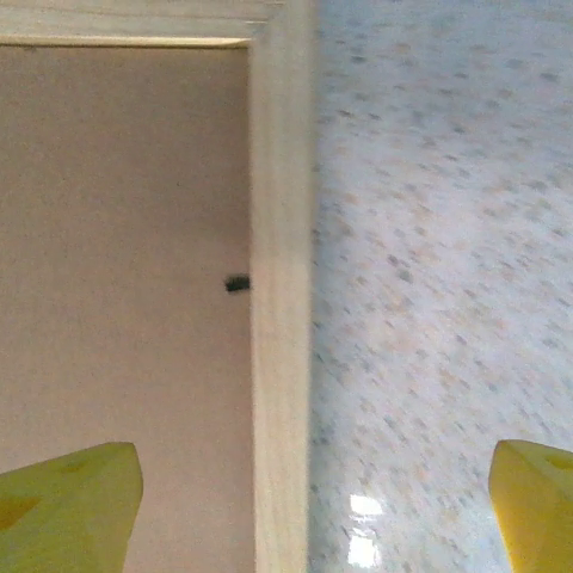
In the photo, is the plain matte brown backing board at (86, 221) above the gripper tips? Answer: Yes.
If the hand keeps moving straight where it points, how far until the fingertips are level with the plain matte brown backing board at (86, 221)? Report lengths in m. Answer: ~0.085 metres.
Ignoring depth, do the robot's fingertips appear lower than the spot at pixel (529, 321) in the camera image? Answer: Yes.
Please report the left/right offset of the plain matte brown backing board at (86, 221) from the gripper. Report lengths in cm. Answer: 7.8 centimetres to the left.
